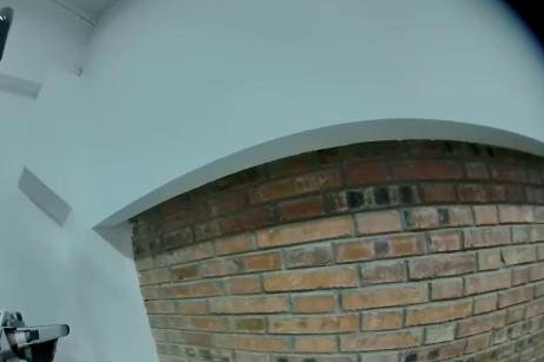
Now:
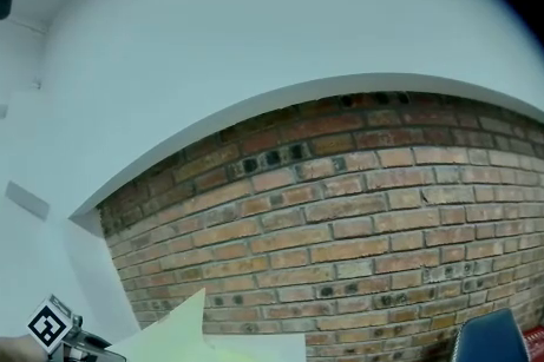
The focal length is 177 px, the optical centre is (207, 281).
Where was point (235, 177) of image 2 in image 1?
[335, 211]
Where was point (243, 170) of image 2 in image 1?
[346, 204]
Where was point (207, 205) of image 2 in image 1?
[290, 241]
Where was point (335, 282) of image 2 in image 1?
[421, 348]
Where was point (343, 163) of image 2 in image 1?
[447, 215]
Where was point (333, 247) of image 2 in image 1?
[427, 309]
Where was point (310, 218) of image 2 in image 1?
[413, 275]
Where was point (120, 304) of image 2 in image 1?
[143, 343]
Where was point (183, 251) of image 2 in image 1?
[245, 294]
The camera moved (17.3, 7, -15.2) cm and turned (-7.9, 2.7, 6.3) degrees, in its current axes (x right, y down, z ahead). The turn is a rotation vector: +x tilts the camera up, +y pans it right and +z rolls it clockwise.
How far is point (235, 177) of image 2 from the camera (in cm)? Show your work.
Match in image 1: (335, 211)
Lens distortion: too large to triangulate
Depth ≈ 47.9 cm
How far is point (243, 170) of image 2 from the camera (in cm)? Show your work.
Match in image 1: (346, 204)
Lens distortion: too large to triangulate
Depth ≈ 46.2 cm
